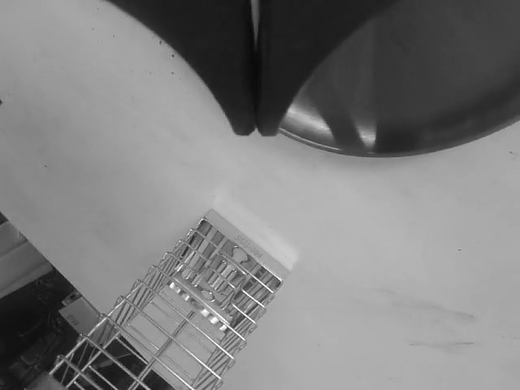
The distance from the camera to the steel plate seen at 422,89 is 231mm.
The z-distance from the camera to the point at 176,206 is 408mm.
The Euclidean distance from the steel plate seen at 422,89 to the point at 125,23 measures 220mm.
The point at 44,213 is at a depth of 557mm.
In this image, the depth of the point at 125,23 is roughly 305mm.
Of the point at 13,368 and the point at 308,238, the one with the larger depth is the point at 13,368.
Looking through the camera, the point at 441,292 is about 311mm away.
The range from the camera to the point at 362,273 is 339mm.
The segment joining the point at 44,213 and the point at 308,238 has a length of 401mm.
